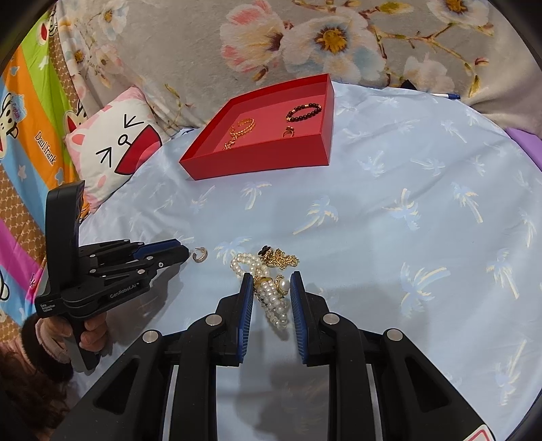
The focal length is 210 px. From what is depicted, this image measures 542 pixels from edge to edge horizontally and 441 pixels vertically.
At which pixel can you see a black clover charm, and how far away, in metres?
(264,250), 0.195 metres

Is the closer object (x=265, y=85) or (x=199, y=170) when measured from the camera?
(x=199, y=170)

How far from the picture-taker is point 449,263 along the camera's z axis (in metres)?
0.12

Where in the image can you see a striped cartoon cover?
(24, 112)

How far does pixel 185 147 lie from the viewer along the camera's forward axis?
483 mm

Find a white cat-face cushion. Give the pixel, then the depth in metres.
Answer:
(115, 149), 0.490 metres

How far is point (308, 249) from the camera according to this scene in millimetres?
183

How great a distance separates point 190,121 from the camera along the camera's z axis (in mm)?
598

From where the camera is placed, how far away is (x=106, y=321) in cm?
19.1

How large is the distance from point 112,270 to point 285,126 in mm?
341

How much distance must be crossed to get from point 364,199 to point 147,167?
595 millimetres

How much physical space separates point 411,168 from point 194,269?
278 mm

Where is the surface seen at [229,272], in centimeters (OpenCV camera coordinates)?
(-4.1, 4.2, 19.3)

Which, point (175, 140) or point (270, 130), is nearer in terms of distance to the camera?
point (270, 130)

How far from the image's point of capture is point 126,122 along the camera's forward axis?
1.624 feet

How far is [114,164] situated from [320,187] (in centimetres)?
63.1

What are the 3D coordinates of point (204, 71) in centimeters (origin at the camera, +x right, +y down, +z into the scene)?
(-18.3, -42.1, 42.6)

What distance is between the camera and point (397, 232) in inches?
6.33

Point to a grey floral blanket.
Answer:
(190, 51)

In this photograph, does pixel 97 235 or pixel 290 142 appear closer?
pixel 290 142

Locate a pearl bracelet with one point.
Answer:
[271,295]

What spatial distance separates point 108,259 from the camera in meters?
0.18
